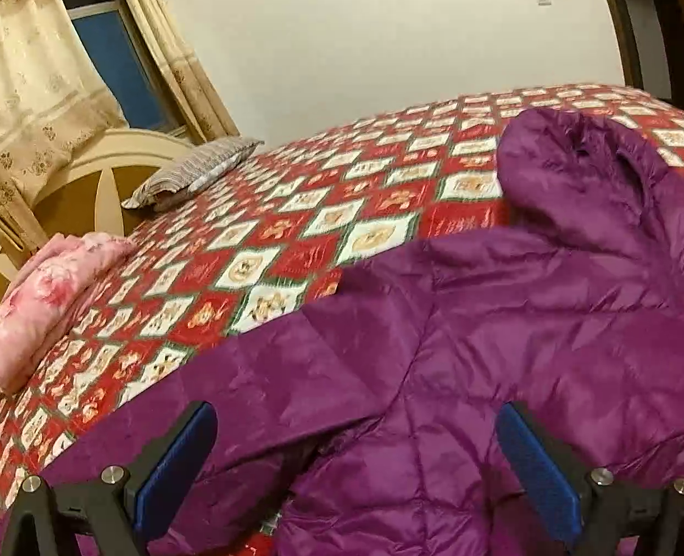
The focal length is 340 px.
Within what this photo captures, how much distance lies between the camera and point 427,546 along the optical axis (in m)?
0.099

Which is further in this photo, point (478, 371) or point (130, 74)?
point (130, 74)

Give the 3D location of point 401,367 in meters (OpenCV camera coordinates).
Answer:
(0.032, 0.048, 0.176)

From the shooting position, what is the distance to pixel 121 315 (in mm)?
505

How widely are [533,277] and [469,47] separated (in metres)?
1.939

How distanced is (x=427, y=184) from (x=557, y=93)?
0.725 metres

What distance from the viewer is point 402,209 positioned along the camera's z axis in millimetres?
388

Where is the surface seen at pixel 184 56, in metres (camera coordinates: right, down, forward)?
(-0.875, -1.241, 1.425)

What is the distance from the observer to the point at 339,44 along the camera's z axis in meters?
1.675

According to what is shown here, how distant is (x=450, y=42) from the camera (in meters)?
1.508

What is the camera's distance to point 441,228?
12.54 inches

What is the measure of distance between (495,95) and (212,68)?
180.5 cm

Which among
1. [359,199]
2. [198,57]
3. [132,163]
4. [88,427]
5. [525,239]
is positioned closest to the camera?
[525,239]

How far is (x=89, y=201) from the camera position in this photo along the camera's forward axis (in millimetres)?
1072

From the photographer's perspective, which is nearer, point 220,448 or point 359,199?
point 220,448

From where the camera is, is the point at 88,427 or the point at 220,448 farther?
the point at 88,427

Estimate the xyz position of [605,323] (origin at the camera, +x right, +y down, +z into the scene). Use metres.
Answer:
(0.146, 0.022, 0.145)

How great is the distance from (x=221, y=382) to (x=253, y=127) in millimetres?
2262

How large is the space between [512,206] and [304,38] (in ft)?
6.708

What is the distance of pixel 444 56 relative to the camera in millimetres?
1572

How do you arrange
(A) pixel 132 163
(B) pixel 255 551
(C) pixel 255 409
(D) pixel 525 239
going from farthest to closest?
(A) pixel 132 163
(D) pixel 525 239
(C) pixel 255 409
(B) pixel 255 551

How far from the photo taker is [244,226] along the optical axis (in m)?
0.566

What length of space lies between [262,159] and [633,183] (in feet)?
4.024
